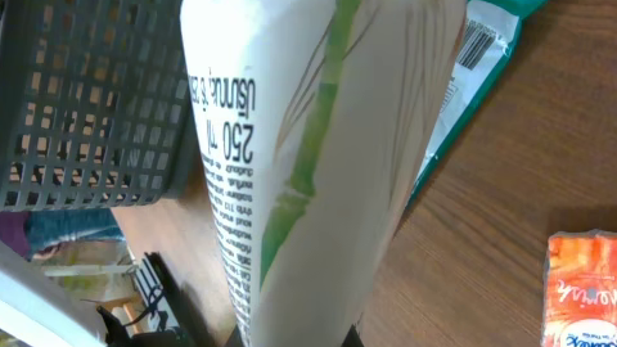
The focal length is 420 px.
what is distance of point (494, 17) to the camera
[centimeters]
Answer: 32 cm.
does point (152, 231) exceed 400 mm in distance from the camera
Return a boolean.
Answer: True
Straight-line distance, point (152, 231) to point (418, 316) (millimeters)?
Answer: 533 mm.
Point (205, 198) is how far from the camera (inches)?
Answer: 24 in.
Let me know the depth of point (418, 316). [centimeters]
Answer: 34 cm.
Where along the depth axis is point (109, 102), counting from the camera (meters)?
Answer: 0.53 m.
